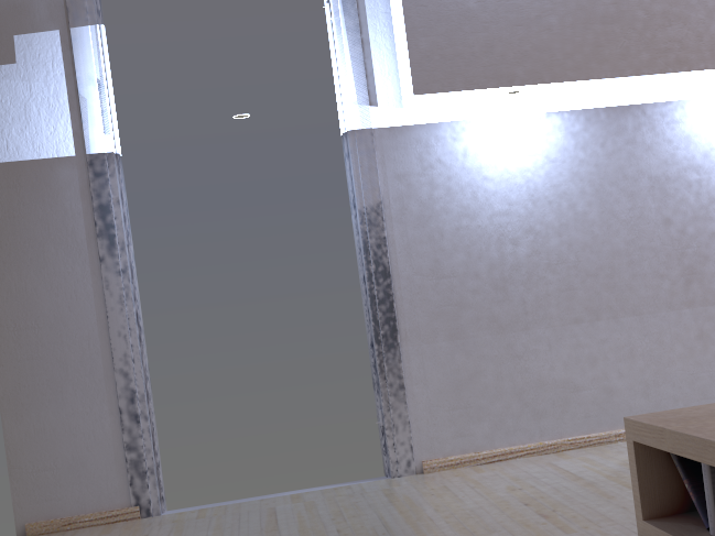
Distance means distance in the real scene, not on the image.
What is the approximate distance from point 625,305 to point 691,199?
51cm

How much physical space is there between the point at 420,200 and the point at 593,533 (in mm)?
1594

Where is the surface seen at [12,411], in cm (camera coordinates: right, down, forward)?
(-120, 50, 350)

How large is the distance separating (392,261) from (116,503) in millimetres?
1320

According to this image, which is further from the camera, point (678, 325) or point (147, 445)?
point (678, 325)

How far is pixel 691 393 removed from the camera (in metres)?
3.77

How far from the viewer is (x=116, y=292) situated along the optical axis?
3548mm

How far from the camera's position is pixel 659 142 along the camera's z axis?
381 centimetres

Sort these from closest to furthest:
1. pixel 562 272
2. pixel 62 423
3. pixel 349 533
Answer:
pixel 349 533 < pixel 62 423 < pixel 562 272

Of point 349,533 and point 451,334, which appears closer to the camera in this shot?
point 349,533

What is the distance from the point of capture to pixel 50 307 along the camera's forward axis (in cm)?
353

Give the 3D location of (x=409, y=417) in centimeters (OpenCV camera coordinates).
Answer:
(19, 56, 364)

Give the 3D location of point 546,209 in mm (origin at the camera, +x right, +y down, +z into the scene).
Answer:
(733, -226, 3744)

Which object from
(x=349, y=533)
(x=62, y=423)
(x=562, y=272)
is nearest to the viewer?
(x=349, y=533)

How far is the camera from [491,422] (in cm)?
368

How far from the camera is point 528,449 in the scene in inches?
144

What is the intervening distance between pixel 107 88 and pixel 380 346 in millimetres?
1355

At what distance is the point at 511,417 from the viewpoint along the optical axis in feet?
12.1

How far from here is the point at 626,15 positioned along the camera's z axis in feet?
11.8

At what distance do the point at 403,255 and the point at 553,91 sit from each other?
85 cm

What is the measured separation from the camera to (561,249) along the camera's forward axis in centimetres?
374

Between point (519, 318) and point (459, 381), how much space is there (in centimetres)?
33

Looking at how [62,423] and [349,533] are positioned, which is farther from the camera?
[62,423]
